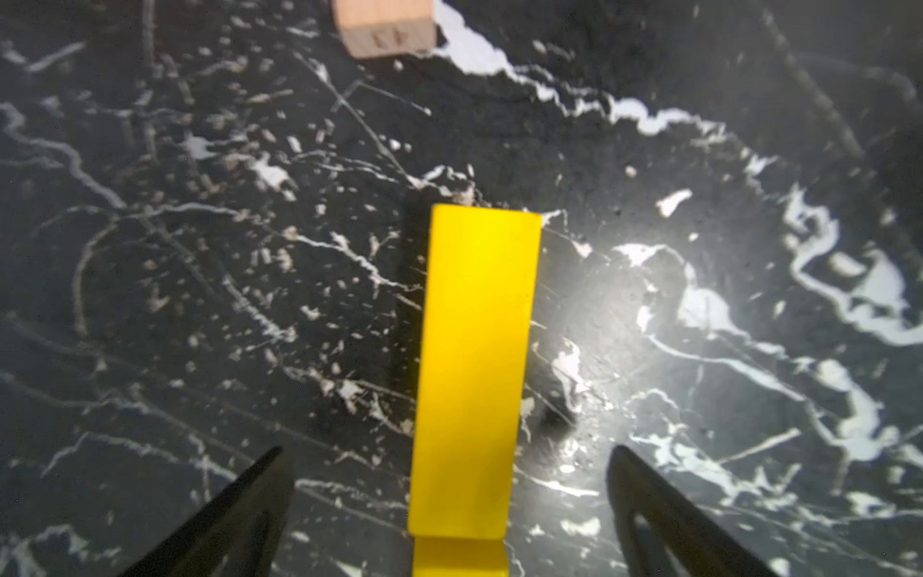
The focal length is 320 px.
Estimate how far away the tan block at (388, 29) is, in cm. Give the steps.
Physical size ≈ 2.6 cm
Edge pixels: (336, 29), (437, 29)
Size in the image = 437 − 336 = 101 px
Distance from the camera = focal length × physical size / size in the image = 320 × 2.6 / 101 = 8.2 cm
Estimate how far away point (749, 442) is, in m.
0.113
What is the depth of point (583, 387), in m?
0.108
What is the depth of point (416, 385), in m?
0.106
